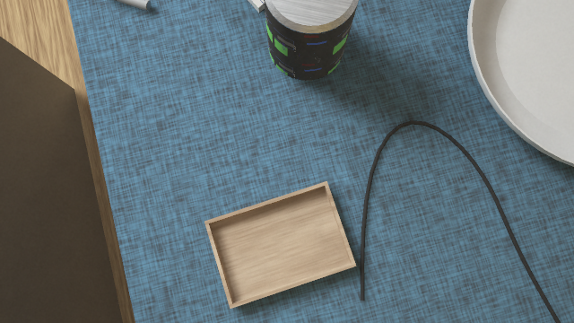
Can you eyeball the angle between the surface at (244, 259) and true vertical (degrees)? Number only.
90
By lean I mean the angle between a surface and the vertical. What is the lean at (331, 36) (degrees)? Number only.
0
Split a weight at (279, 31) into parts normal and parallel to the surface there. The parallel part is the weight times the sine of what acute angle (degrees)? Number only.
90
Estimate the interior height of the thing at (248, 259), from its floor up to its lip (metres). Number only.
0.010
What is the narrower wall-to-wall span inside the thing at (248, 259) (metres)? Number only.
0.073
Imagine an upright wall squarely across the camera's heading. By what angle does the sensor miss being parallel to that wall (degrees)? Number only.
80
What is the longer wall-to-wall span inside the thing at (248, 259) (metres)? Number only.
0.110
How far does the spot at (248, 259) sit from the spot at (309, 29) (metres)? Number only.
0.207
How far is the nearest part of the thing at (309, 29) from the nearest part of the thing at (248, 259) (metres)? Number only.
0.100
